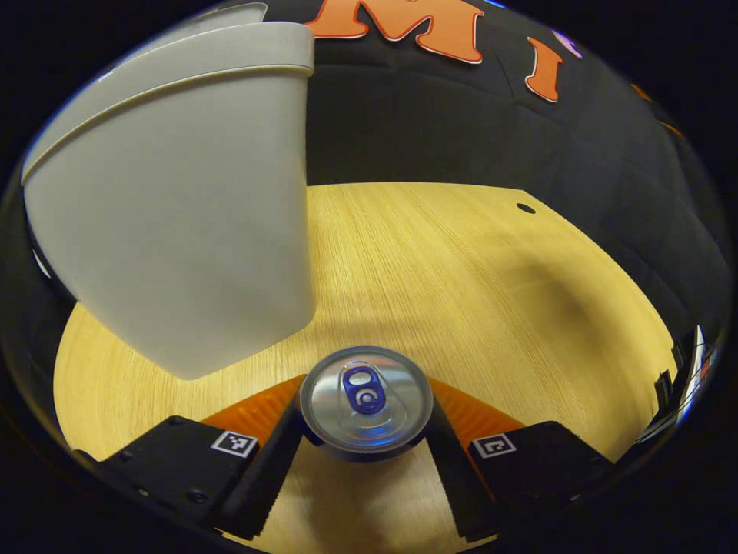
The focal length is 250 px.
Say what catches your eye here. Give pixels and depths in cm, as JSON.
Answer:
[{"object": "pop can", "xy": [364, 399], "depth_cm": 10.3}, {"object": "garbage bin", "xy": [177, 215], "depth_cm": 10.3}, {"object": "wooden desktop", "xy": [484, 292], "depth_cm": 31.2}]

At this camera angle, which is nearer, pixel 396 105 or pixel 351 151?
pixel 396 105

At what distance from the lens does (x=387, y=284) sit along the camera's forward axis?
31.7cm

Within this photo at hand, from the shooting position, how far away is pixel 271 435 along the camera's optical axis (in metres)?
0.07

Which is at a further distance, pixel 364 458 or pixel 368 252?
pixel 368 252

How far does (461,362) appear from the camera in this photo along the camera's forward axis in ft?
0.75

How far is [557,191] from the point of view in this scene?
0.69 metres

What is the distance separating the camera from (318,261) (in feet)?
1.12

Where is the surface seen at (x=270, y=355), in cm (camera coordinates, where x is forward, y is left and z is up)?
(22.9, 10.1, -9.1)

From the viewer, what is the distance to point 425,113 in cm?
40.5

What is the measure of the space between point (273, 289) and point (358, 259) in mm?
175

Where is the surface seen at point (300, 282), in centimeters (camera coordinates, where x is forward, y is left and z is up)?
(21.7, 6.1, -0.6)

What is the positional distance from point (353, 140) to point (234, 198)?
42.2 centimetres

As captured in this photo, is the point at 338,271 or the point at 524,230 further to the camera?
the point at 524,230

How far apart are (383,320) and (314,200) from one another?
34.1 centimetres

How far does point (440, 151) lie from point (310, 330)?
53.6 centimetres

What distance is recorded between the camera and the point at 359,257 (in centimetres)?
35.6

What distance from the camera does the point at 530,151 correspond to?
1.730 feet
